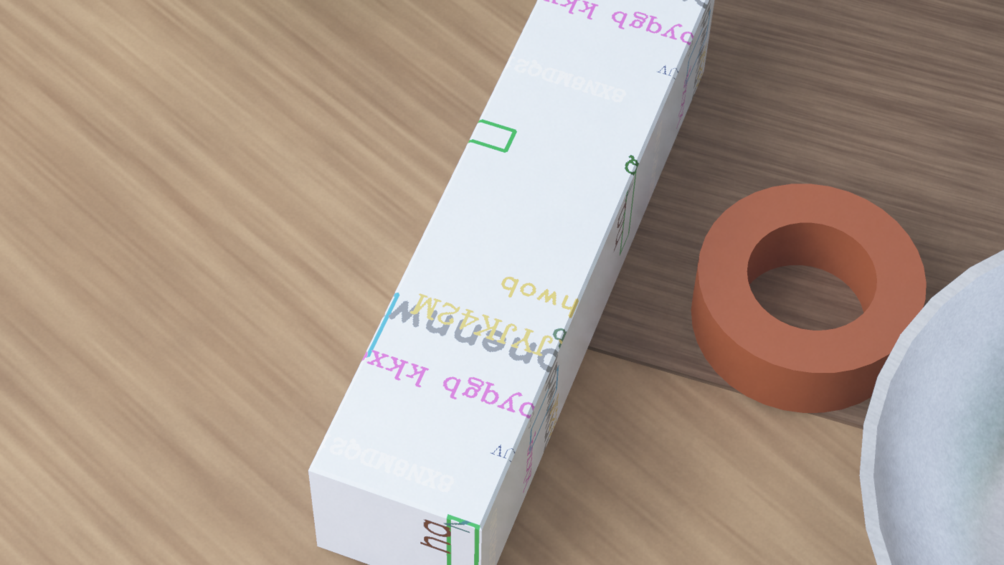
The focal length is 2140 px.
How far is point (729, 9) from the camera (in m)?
0.600
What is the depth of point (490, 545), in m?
0.484
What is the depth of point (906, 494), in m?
0.489
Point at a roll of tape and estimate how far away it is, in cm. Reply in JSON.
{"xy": [825, 244], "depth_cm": 54.3}
